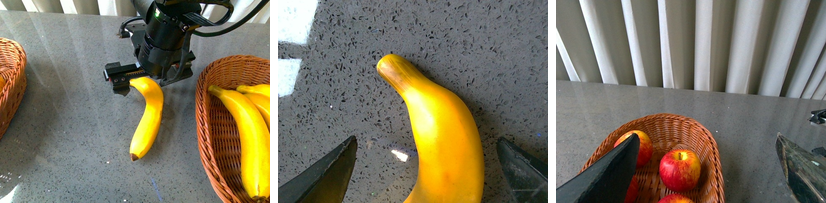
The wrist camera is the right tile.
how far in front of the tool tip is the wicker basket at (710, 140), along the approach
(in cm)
Estimated 17.8 centimeters.

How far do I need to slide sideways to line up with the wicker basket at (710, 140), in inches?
Roughly 1.2 inches right.

